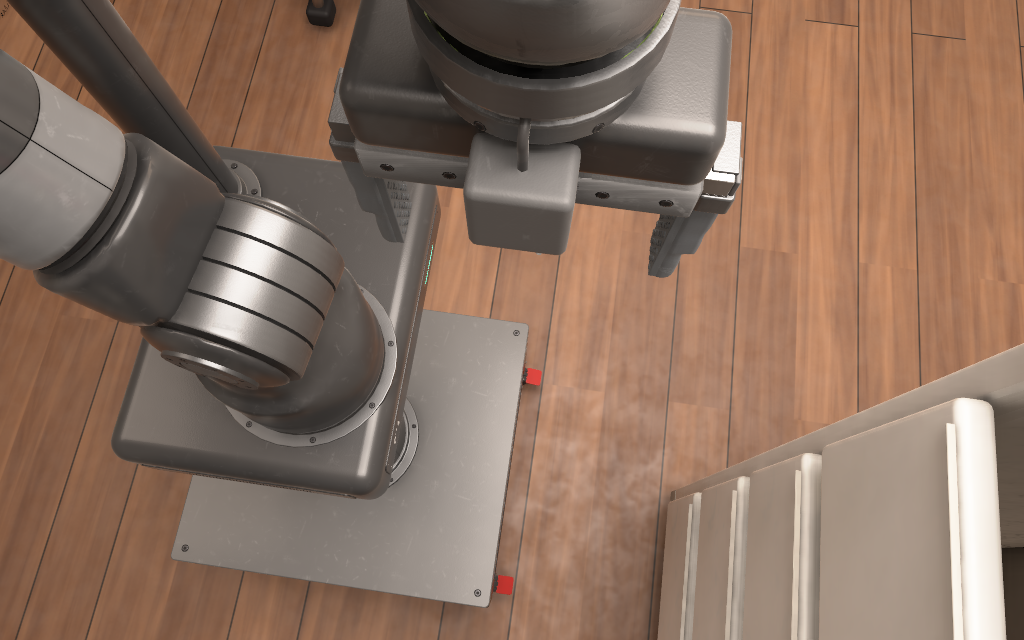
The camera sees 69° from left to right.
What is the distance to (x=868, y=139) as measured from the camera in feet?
5.684

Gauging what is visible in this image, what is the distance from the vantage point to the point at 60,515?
1.462 m

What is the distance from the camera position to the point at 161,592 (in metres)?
1.419

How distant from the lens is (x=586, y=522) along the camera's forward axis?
1.464 m

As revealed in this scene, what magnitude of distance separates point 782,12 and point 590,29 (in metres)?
1.943

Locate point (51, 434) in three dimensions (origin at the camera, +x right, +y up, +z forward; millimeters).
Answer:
(-932, -232, 1510)

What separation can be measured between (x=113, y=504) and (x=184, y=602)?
0.244 m

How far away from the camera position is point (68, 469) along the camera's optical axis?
58.62 inches

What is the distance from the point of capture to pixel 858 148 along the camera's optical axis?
5.659ft

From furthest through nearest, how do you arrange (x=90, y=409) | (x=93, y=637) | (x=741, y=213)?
(x=741, y=213) > (x=90, y=409) > (x=93, y=637)

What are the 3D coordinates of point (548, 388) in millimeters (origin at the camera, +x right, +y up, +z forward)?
(76, -142, 1546)

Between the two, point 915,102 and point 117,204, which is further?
point 915,102

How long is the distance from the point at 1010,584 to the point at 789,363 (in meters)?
0.536

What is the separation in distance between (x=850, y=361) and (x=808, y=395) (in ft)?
0.399

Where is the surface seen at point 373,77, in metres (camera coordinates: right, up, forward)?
(-0.039, 0.068, 0.211)

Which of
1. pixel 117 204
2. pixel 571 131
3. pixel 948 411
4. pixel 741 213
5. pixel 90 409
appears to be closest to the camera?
pixel 571 131

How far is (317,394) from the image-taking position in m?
0.609

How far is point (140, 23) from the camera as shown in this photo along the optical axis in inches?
71.60

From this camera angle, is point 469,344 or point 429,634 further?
point 429,634

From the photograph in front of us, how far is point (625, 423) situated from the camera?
60.03 inches

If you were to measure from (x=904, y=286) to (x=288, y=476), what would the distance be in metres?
1.428

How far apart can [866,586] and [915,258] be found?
4.166 ft

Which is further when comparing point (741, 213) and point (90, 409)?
point (741, 213)
